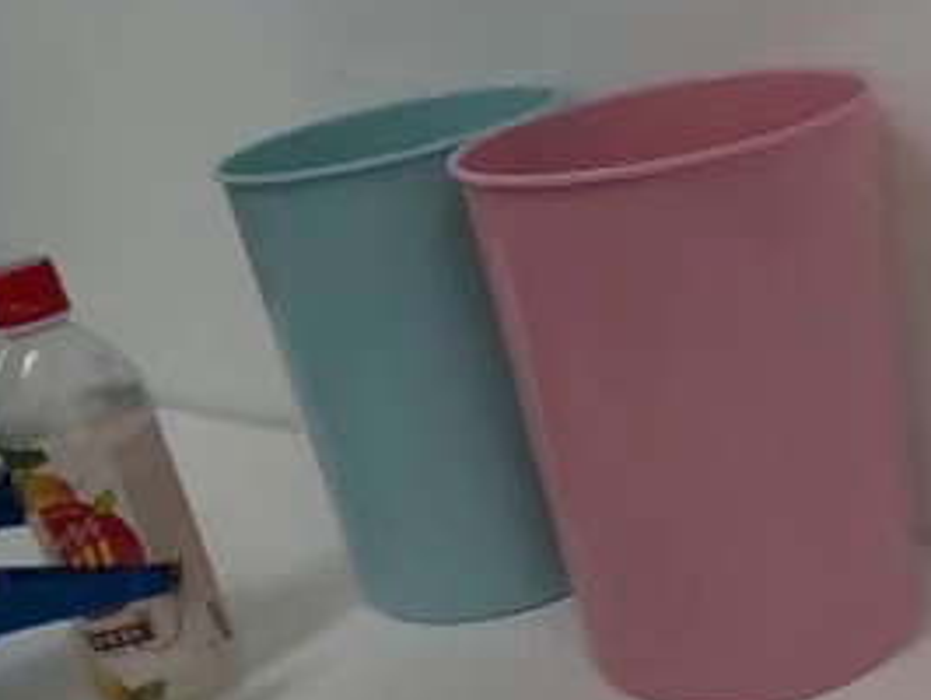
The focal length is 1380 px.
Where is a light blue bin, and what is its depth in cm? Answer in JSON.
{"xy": [407, 355], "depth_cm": 59.0}
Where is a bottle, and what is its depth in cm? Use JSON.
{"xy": [106, 512], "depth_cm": 58.6}
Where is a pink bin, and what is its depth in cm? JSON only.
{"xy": [715, 393], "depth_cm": 48.5}
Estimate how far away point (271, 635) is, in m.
0.679
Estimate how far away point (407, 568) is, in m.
0.653
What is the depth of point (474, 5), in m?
0.672
